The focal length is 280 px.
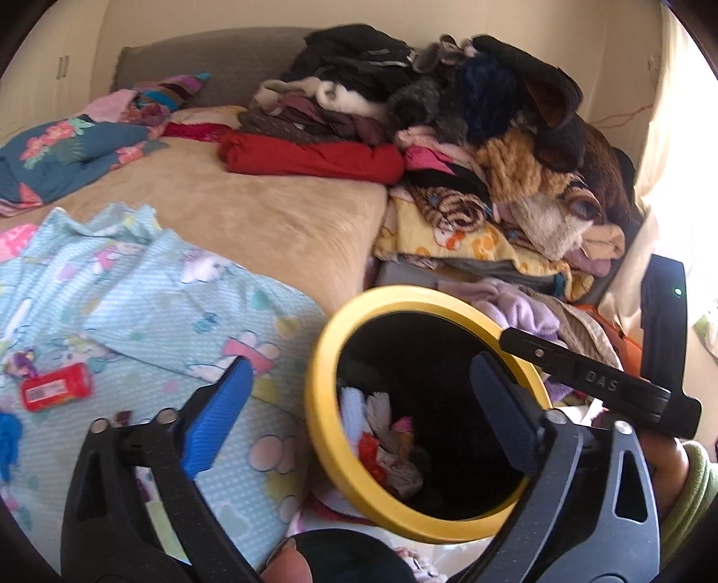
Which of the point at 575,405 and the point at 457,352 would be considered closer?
the point at 457,352

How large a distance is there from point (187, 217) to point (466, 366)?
0.512 meters

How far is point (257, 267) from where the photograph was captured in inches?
13.77

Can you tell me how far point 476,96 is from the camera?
582 mm

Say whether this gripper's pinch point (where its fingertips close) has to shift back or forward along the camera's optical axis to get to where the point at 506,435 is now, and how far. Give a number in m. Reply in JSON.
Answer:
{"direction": "back", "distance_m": 0.054}

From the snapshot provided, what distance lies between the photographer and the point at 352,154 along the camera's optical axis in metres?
0.701

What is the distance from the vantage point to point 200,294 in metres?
0.264

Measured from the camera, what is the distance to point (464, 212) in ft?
2.330

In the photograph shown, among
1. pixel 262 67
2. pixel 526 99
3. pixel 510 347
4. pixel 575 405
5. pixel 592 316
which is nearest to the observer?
pixel 510 347

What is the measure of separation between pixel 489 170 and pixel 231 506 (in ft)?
2.844

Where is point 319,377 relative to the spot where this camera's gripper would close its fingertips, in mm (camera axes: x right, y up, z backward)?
(-27, -30, -56)

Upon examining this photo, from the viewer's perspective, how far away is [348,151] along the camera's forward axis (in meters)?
0.701

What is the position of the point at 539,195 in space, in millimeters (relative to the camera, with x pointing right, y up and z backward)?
(518, 259, -639)

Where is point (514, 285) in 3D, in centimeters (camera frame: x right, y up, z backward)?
(49.2, 0.1, -77.5)

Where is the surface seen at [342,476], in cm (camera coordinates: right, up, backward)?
(-1.0, -11.7, -14.0)

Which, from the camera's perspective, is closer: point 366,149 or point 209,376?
point 209,376

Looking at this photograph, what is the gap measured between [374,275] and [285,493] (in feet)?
2.335

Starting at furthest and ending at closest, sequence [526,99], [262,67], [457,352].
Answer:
1. [262,67]
2. [526,99]
3. [457,352]

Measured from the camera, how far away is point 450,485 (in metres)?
0.292

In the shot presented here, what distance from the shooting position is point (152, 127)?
2.435 ft

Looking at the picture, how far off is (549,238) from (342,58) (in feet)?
2.826

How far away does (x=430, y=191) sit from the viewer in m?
0.730

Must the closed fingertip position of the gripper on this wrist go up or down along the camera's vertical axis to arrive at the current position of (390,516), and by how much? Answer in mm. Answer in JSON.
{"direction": "down", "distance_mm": 105}

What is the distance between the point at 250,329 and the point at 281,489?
15.3 cm

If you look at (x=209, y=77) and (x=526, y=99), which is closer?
(x=526, y=99)

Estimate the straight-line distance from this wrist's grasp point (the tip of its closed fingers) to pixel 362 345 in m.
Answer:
0.158

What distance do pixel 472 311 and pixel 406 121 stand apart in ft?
1.978
